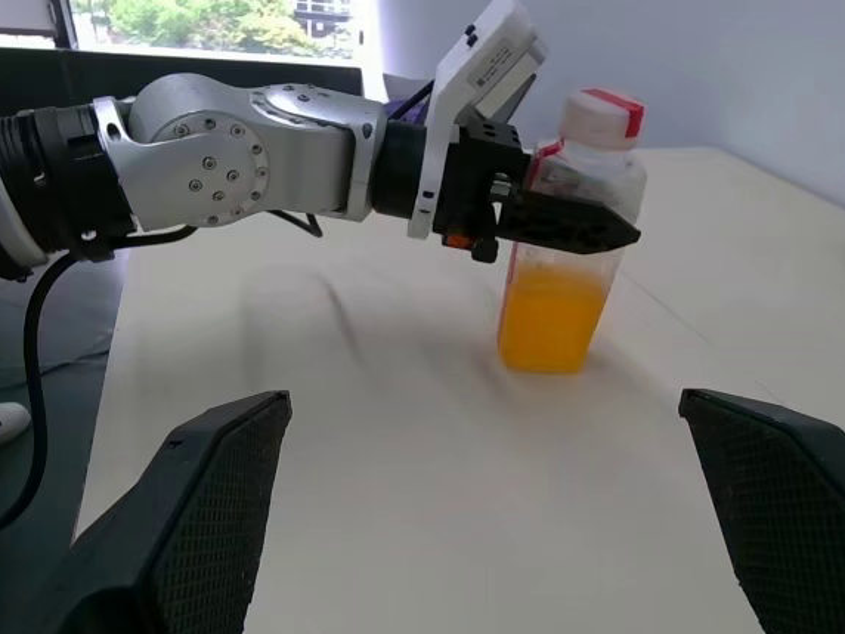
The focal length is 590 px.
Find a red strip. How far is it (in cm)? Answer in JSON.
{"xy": [628, 104], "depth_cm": 27.8}
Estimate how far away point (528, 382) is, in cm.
36.7
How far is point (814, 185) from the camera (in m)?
0.740
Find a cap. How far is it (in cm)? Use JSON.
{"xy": [601, 118], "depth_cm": 27.2}
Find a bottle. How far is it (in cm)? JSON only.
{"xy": [556, 291], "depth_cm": 32.3}
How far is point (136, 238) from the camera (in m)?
0.289
